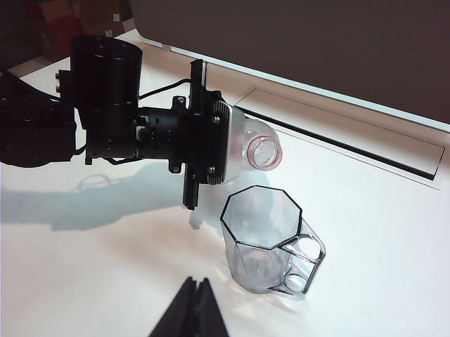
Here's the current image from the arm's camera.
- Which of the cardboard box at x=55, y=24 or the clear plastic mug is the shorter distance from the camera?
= clear plastic mug
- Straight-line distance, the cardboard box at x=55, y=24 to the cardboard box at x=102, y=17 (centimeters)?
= 37.2
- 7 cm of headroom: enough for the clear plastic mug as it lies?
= no
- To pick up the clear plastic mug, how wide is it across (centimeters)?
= 9.0
